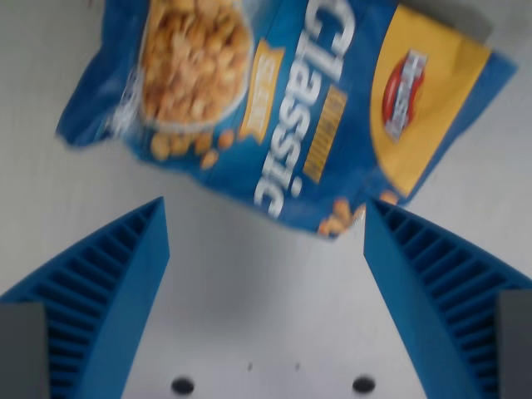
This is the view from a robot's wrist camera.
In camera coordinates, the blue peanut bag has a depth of 295 millimetres.
